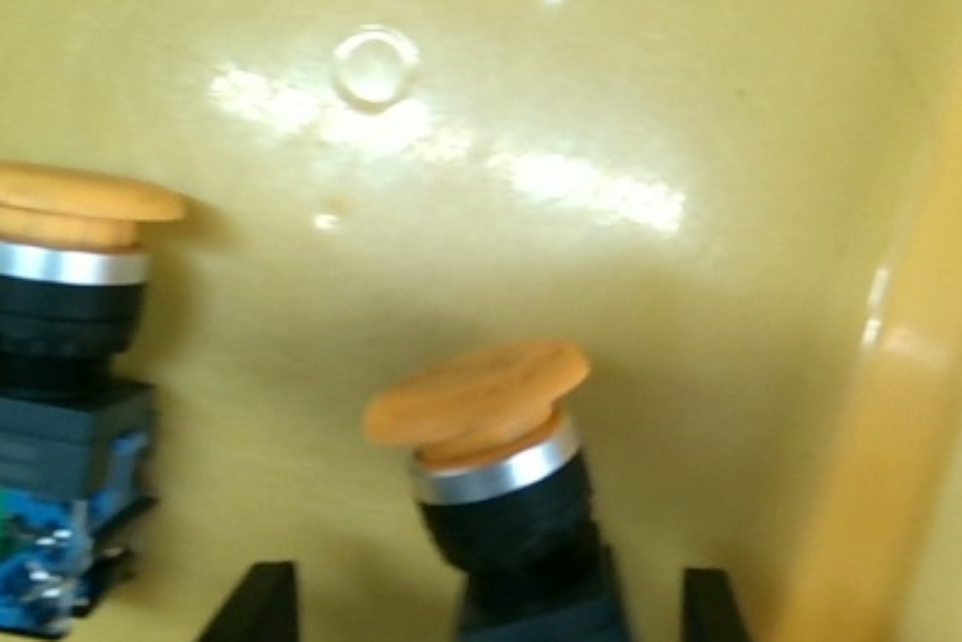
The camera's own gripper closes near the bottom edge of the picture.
the yellow tray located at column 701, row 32 distance (gripper tips): 4.5 inches
